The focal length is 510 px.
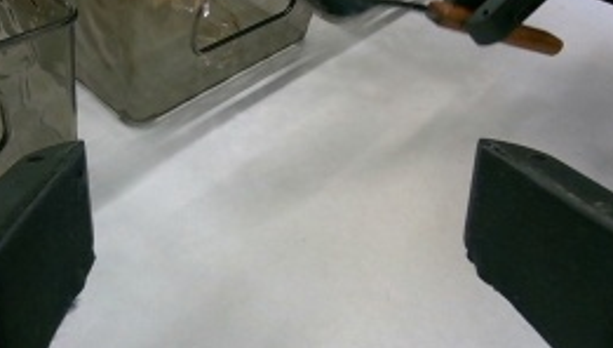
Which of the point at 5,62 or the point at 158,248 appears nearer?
the point at 5,62

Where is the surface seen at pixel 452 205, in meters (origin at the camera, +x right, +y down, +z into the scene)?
(0.071, 0.015, 0.265)

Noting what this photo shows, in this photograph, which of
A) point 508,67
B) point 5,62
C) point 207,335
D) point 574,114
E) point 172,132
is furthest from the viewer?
point 508,67

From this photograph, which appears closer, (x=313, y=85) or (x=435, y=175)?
(x=435, y=175)

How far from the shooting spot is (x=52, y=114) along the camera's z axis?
7.26 inches

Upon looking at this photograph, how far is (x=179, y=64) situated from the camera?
9.39 inches

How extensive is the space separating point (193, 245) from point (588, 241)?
0.516ft

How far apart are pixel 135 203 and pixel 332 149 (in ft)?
0.351

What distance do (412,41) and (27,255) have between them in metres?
0.345

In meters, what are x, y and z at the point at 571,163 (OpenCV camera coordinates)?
(0.153, -0.007, 0.318)

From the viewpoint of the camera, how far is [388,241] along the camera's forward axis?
23.9cm

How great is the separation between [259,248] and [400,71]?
7.01 inches

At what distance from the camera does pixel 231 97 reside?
27.8cm

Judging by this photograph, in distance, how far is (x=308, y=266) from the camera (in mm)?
217

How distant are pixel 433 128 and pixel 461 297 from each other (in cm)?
11.2

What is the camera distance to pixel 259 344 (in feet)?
0.618

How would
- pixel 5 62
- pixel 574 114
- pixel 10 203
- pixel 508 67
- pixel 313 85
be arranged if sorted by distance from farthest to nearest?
pixel 508 67
pixel 574 114
pixel 313 85
pixel 5 62
pixel 10 203

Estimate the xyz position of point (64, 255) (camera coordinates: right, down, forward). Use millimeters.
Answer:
(-41, 14, 82)

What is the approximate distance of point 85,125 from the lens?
23.5 centimetres

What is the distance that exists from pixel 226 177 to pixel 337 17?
0.608 ft

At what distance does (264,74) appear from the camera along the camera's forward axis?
0.301 m

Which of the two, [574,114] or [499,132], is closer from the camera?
[499,132]

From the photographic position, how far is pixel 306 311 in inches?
7.97
